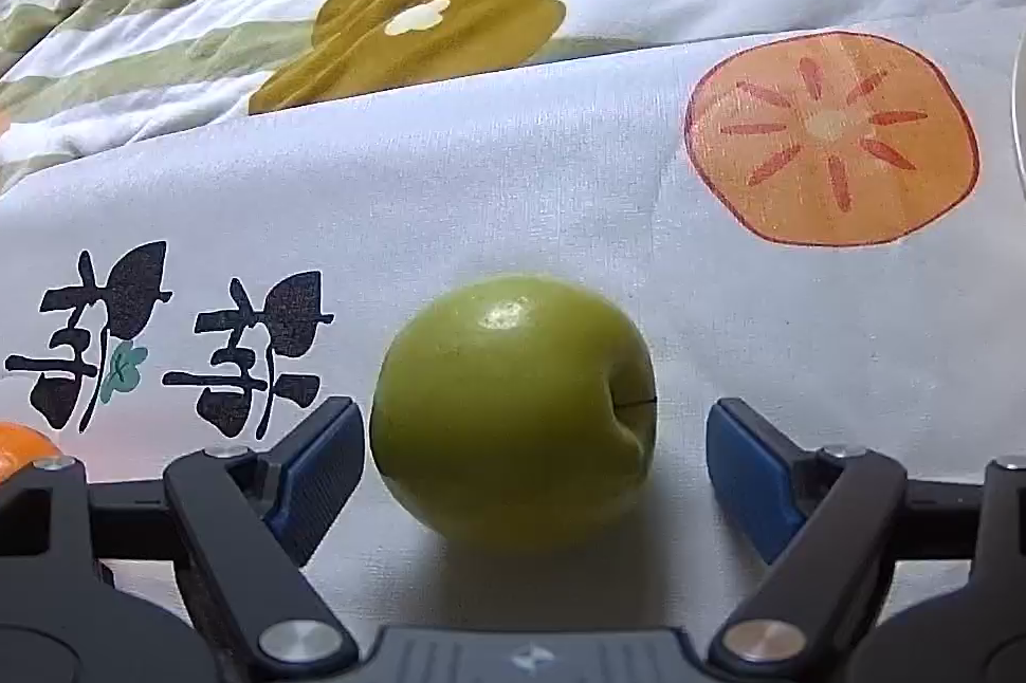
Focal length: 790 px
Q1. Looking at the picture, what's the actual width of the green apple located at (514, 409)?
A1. A grasp on the green apple located at (514, 409) requires a jaw opening of about 4.6 cm.

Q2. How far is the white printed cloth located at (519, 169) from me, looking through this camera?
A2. Looking through the camera, the white printed cloth located at (519, 169) is about 22.3 cm away.

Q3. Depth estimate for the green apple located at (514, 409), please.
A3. The green apple located at (514, 409) appears at a camera distance of 11.4 cm.

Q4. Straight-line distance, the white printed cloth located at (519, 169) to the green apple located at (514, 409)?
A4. The actual distance between the white printed cloth located at (519, 169) and the green apple located at (514, 409) is close to 11.7 cm.

